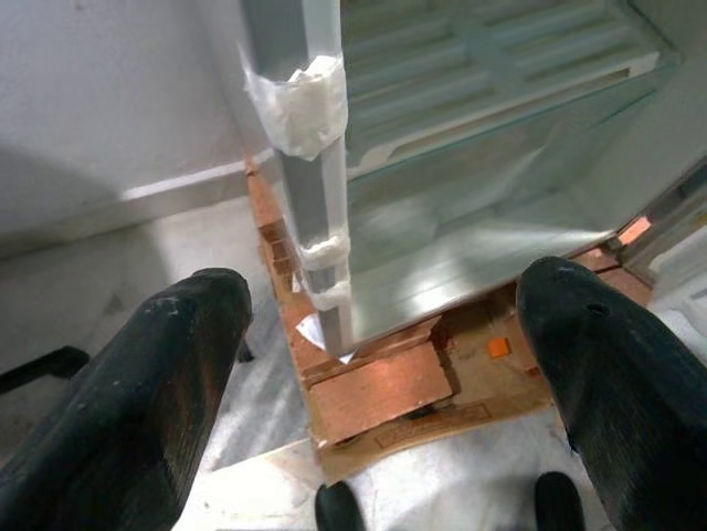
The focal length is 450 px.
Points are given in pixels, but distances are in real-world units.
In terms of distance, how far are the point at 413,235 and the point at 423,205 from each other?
0.06 metres

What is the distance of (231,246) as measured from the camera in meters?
0.83

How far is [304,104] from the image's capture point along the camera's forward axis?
0.501 feet

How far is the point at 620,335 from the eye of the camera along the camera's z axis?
0.07 meters

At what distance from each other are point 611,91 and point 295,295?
415 millimetres

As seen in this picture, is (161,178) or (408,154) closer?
(408,154)

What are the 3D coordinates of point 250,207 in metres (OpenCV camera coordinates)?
(-0.203, -0.109, 0.859)

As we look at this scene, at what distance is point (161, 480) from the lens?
0.06 metres

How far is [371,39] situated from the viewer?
1.207 ft

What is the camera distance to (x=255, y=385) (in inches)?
29.01

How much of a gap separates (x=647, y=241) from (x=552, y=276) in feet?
1.84

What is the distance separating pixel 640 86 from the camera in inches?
16.29

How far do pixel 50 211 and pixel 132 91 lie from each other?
32.9 centimetres

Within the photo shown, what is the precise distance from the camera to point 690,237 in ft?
1.63

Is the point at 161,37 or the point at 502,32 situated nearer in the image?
the point at 502,32

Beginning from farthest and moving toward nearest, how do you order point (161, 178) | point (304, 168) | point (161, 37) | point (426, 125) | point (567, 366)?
point (161, 178) > point (161, 37) > point (426, 125) > point (304, 168) > point (567, 366)

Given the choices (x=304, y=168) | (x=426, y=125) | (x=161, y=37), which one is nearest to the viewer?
(x=304, y=168)

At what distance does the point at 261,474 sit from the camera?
0.69m

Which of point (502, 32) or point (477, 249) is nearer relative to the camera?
point (502, 32)

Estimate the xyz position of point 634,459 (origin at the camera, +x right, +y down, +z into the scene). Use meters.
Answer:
(0.039, 0.027, 0.063)

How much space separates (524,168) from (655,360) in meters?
0.49

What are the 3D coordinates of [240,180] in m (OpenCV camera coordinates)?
(-0.219, -0.157, 0.848)

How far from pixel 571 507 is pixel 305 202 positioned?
69.3 cm
